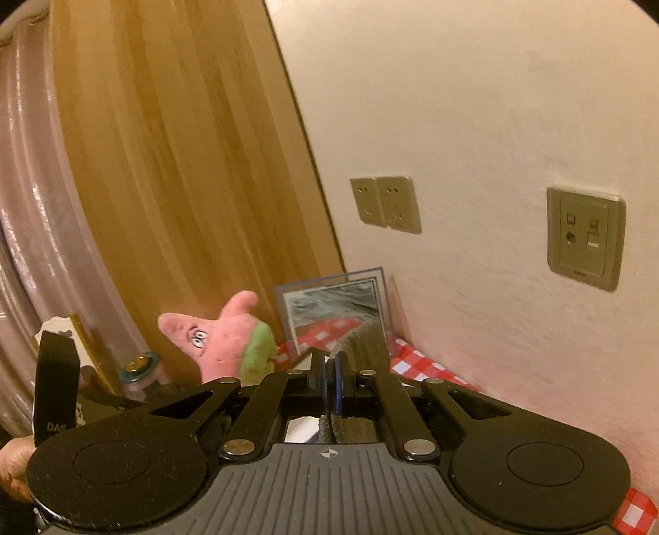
> Tell me the distance from the viewpoint to point x=336, y=159. Round it.
Around 57 cm
> the depth at point x=577, y=245? Round it.
Around 22 cm
> Given 2 cm, is point x=481, y=439 nearer the camera than that?
No
> Verify: point x=227, y=141 has smaller depth from the camera than point x=521, y=75.
No
> Verify: point x=221, y=208 has smaller depth from the camera than point x=484, y=141.
No
